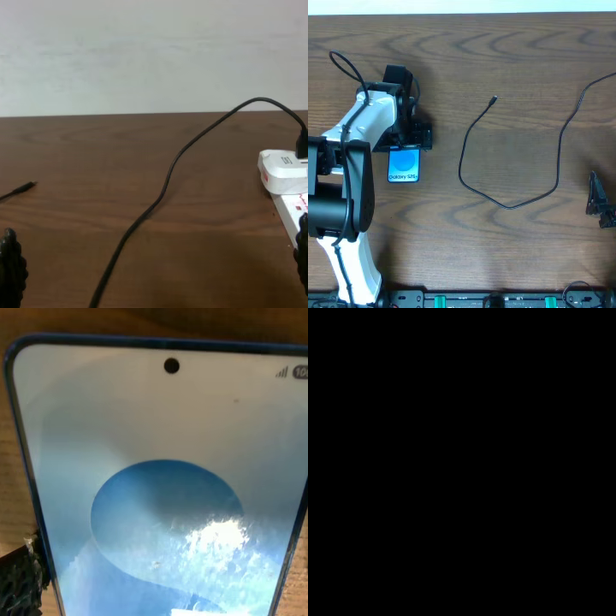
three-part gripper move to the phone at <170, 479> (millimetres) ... left 2, up 38, back 10
